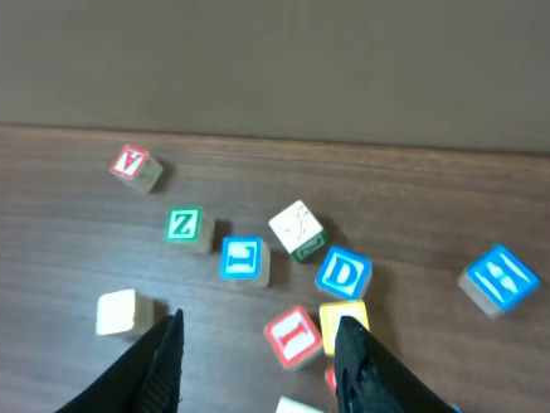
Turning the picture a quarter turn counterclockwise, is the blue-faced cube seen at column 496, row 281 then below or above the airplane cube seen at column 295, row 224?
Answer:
above
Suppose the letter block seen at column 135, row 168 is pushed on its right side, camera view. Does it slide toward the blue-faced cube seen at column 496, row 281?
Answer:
no
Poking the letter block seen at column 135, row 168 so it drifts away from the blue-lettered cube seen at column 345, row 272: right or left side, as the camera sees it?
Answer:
right
